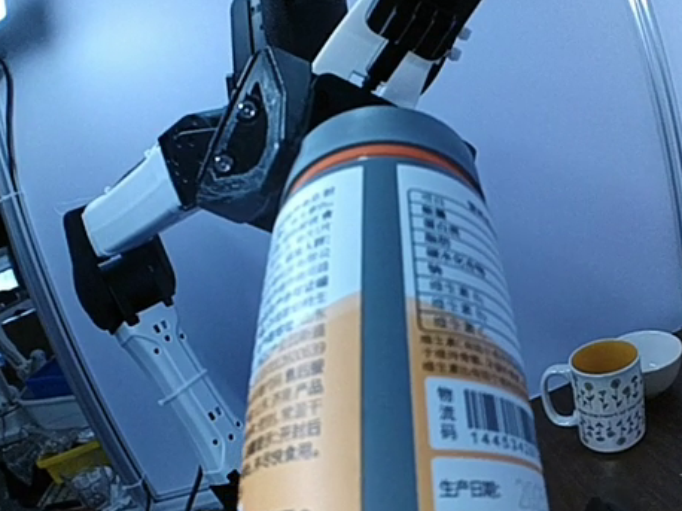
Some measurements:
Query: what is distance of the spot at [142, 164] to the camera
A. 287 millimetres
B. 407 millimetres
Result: B.
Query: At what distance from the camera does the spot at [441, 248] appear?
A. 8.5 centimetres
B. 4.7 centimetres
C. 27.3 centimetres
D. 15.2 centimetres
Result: A.
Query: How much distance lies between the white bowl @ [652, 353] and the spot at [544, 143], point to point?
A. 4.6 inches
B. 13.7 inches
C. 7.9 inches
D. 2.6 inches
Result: B.
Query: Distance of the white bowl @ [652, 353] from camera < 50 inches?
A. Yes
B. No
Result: A.
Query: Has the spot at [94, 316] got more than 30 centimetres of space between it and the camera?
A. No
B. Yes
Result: B.
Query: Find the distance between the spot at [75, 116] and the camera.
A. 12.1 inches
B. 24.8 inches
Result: B.
